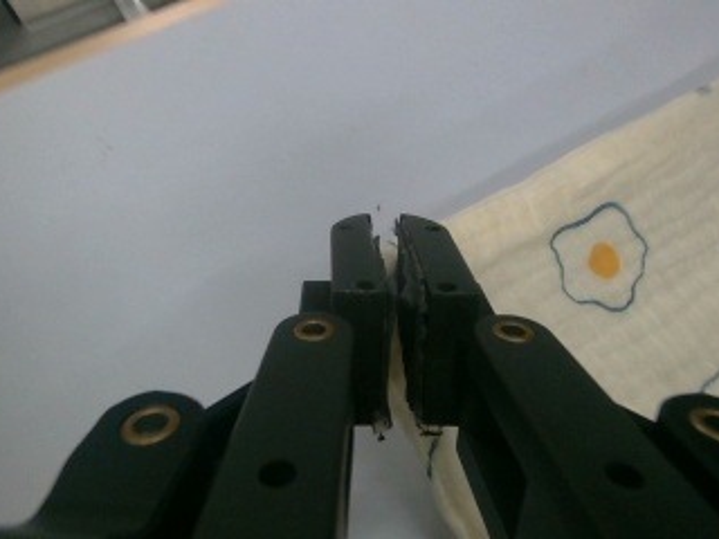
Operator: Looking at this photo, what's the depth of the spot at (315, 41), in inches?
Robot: 7.7 in
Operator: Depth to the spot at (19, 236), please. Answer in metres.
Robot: 0.156 m
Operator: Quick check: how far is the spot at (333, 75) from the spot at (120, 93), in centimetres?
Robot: 8.2 cm
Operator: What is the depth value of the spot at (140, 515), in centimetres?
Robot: 4.7 cm
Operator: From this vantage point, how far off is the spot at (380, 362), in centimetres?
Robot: 8.5 cm
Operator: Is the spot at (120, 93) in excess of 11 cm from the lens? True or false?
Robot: True
